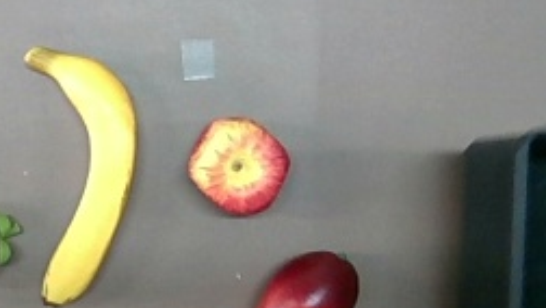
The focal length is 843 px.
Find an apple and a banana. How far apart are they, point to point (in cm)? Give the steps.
Apple: at (239, 166), depth ≈ 58.3 cm
Banana: at (91, 174), depth ≈ 61.2 cm
Offset across the image ≈ 10.6 cm
Depth offset = 61.2 - 58.3 = 2.9 cm
Distance = √(offset across the image² + depth offset²) = √(10.6² + 2.9²) = 11.0 cm
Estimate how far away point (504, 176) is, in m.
0.559
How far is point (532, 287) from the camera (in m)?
0.645
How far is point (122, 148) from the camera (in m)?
0.611
